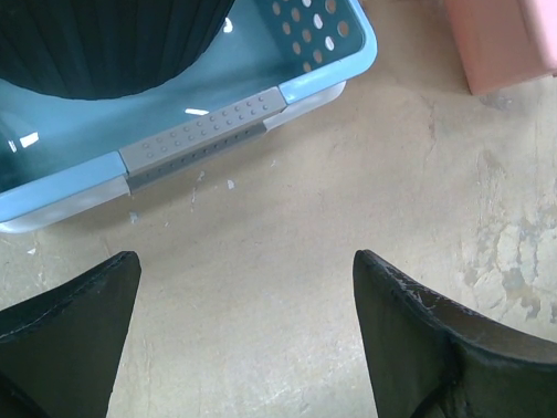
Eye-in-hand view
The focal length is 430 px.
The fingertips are 6 inches off the floor.
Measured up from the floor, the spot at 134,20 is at 5 inches.
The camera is 12 inches above the floor.
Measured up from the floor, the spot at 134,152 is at 5 inches.
